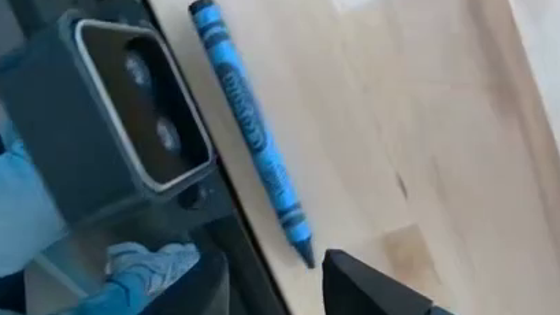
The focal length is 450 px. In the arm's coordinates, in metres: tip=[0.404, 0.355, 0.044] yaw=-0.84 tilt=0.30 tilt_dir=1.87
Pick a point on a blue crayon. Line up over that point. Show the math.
Blue crayon: pixel (253, 149)
Going straight down, the gripper lands at: (304, 221)
Error right in the image ≈ -0.017 m
Error up in the image ≈ 0.023 m
Image right, in the arm's axes = (cos(yaw), sin(yaw)) = (cos(-0.84), sin(-0.84)) = (0.667, -0.745)
Image up, in the arm's axes = (-sin(yaw), cos(yaw)) = (0.745, 0.667)
Move = error right × image right + error up × image up = -0.017 × (0.667, -0.745) + 0.023 × (0.745, 0.667) = (0.006, 0.028) m
New position = tip + move = (0.404, 0.355) + (0.006, 0.028) = (0.410, 0.383) m
Length of the move = √(0.006² + 0.028²) = 0.029 m
Lined up already (within 0.02 m)? 0.029 ≥ 0.02, so no
